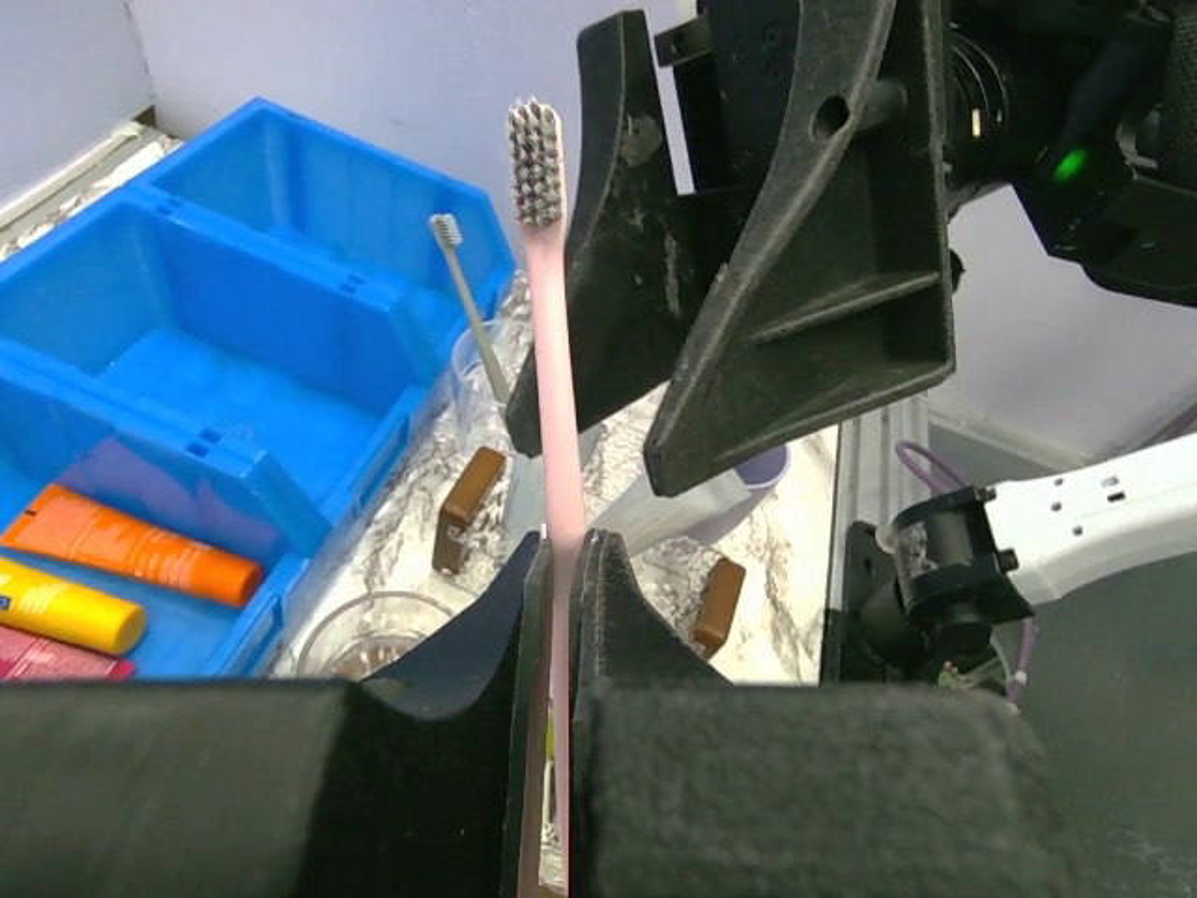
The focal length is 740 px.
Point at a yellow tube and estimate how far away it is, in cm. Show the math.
Position in the image: (47, 607)
Opposite edges: (56, 639), (75, 584)
Span in pixels = sqrt((75 - 56)**2 + (639 - 584)**2) = 58 px
True span ~ 3.0 cm
Distance = focal length * true span / span in pixels = 740 * 3.0 / 58 = 38.3 cm
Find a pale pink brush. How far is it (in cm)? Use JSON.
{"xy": [533, 126], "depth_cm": 12.3}
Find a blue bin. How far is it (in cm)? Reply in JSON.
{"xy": [221, 363], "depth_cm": 55.2}
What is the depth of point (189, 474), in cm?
39.6
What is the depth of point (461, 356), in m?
0.506
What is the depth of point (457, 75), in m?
0.633
